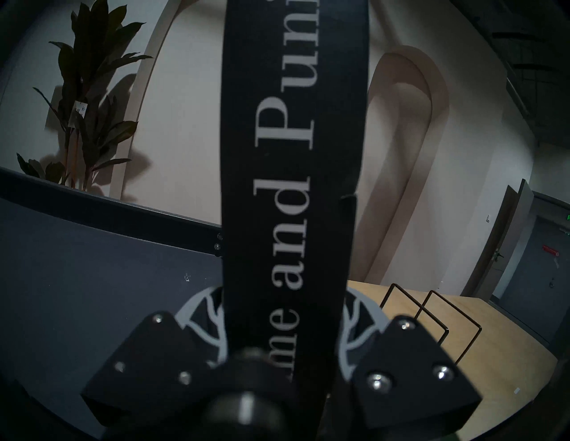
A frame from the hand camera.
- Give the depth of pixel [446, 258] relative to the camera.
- 1.99 m
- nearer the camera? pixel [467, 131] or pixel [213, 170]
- pixel [213, 170]
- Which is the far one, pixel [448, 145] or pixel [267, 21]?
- pixel [448, 145]
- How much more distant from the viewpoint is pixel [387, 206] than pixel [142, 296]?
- 1.61 m
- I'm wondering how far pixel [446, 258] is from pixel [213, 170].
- 2.30 m
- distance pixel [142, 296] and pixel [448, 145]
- 2.18 m
